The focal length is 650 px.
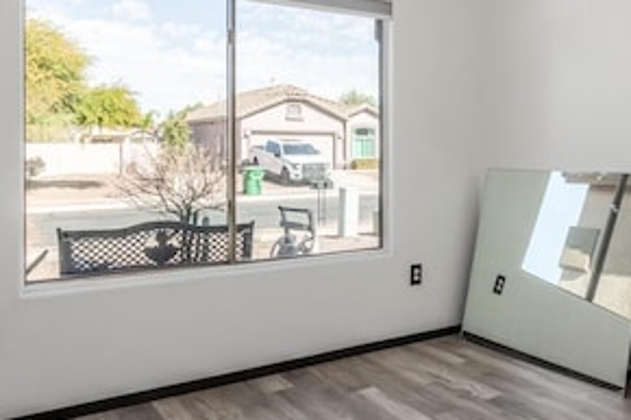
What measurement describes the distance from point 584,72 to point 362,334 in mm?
1981

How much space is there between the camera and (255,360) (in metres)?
3.60

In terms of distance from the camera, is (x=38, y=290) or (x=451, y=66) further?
(x=451, y=66)

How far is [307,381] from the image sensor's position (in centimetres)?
349

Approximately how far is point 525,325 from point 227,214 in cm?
178

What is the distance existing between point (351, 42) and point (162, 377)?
207 centimetres

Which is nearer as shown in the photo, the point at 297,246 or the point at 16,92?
the point at 16,92

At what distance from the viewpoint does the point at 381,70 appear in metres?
3.92

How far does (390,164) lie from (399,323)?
3.20 ft

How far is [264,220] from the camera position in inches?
145

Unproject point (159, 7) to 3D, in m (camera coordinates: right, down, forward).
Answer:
(-0.74, -1.00, 3.30)

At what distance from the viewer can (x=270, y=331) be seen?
3.63 m

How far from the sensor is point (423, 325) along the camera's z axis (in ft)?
13.5

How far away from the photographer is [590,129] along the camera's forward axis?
3375mm

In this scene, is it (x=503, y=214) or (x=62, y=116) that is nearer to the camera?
(x=62, y=116)

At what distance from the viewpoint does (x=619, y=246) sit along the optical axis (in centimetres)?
317

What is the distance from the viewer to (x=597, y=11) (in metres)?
3.29

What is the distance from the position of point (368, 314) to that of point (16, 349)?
1766 mm

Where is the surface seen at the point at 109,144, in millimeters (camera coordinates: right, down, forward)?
(-939, -322, 3283)

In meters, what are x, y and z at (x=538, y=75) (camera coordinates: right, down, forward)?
(1.35, -0.82, 3.71)

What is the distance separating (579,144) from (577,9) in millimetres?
773
